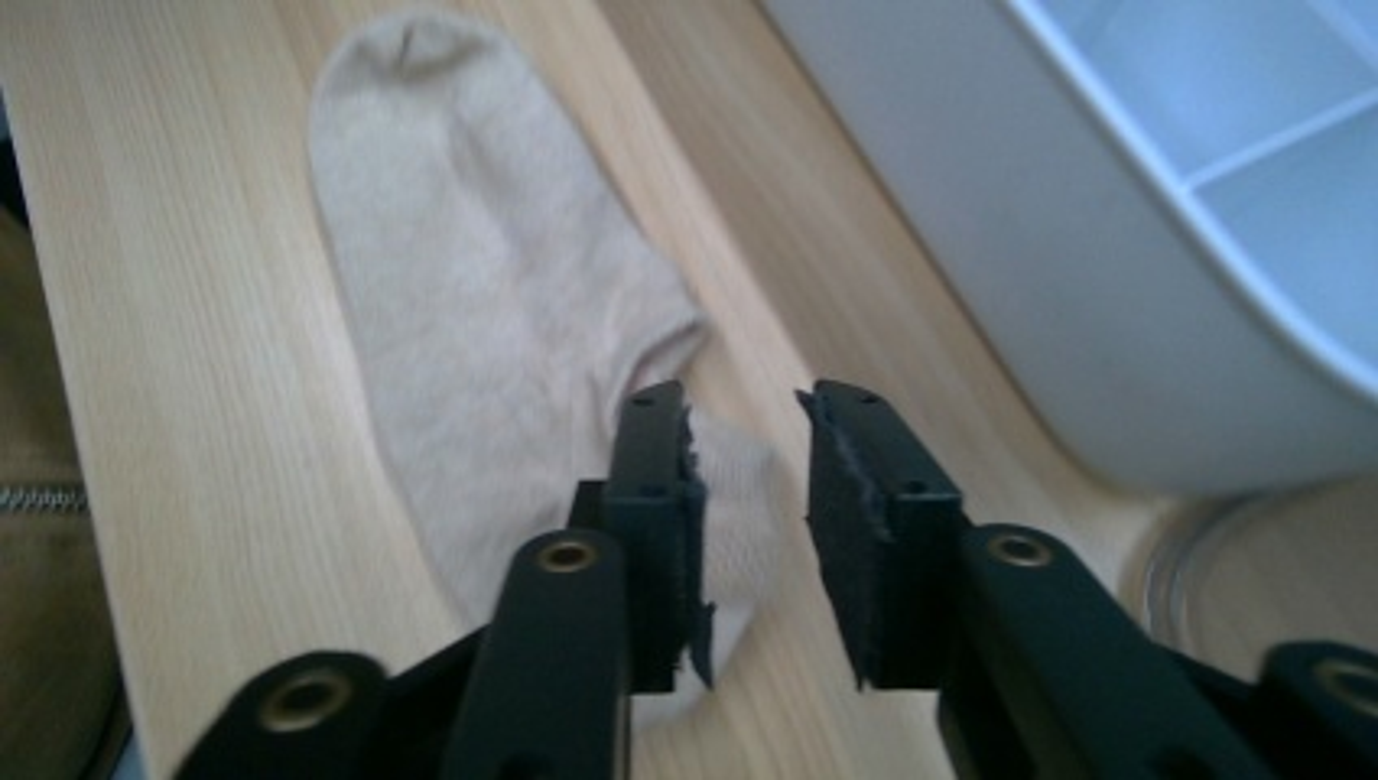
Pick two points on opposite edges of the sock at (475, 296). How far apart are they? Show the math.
Real size ≈ 8.1 cm
Edges: (359, 358), (626, 216)
Apparent size = √((626 - 359)² + (358 - 216)²) = 302 px
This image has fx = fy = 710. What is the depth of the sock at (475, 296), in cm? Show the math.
Depth = focal length · real size / apparent size = 710 · 8.1 / 302 = 19.0 cm
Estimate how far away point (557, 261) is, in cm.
19.3
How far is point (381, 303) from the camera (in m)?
0.190
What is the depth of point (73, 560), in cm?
18.5
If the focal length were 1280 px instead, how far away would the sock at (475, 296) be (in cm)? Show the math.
Depth = focal length · real size / apparent size = 1280 · 8.1 / 302 = 34.3 cm
